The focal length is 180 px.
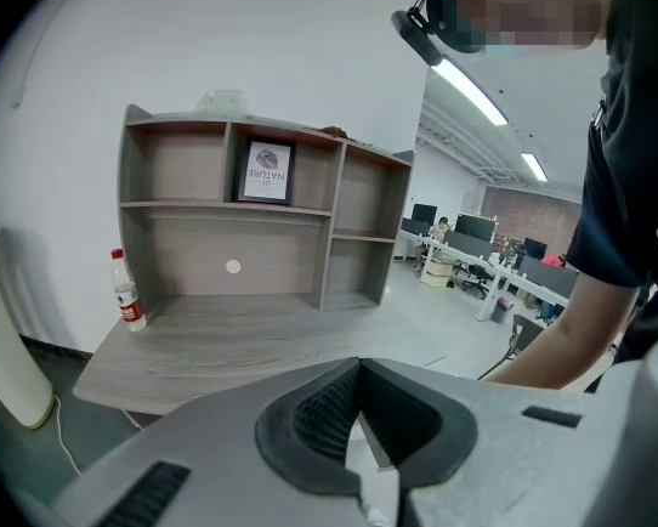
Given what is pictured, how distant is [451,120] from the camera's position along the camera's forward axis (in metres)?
1.97

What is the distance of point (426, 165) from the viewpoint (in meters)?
3.11

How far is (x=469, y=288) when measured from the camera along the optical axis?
2762 mm

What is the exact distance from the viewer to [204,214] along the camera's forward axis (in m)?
0.53

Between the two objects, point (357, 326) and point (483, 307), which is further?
point (483, 307)

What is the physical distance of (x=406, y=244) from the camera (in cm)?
361.8

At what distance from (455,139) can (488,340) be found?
3.42 metres

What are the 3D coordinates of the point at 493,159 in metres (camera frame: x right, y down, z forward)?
(3.202, -2.159, 2.529)

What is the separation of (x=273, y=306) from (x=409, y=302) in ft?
6.36

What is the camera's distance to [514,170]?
2365 mm

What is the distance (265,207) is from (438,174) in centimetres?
405.8

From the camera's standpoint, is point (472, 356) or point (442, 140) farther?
point (442, 140)

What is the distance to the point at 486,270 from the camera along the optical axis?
2.48m

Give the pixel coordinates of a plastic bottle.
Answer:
(129, 298)

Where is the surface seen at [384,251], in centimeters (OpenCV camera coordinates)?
(21.6, -4.7, 69.6)

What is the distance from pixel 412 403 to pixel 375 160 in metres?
0.68

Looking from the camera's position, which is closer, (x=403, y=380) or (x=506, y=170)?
(x=403, y=380)

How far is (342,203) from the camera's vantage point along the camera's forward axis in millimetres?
659
